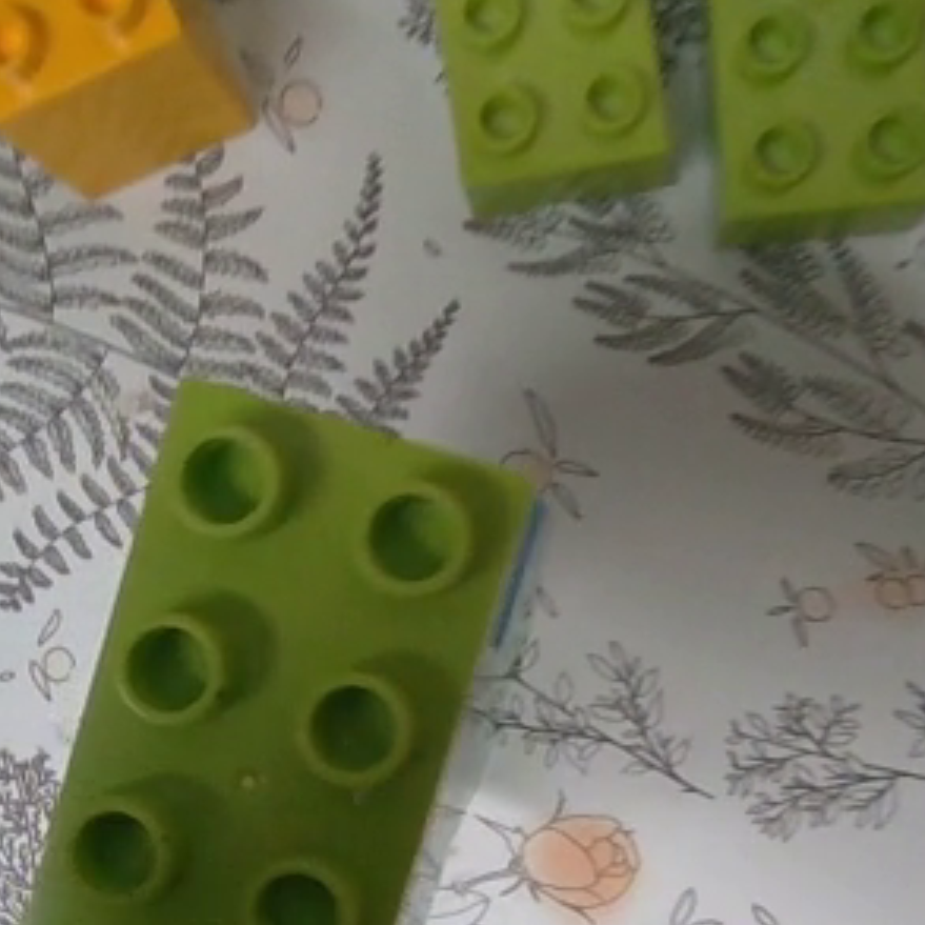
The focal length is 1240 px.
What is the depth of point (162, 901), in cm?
10.3
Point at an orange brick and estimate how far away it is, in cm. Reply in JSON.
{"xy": [80, 17], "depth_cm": 16.9}
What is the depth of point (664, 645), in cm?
20.5
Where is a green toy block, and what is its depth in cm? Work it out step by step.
Pixel: (269, 771)
Endpoints: (80, 723), (423, 829)
Size in pixels = sqrt((423 - 80)^2 + (829 - 723)^2) = 359 px
Actual size: about 3.1 cm
Distance = focal length * actual size / size in pixels = 1240 * 3.1 / 359 = 10.7 cm
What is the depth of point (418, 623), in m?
0.101
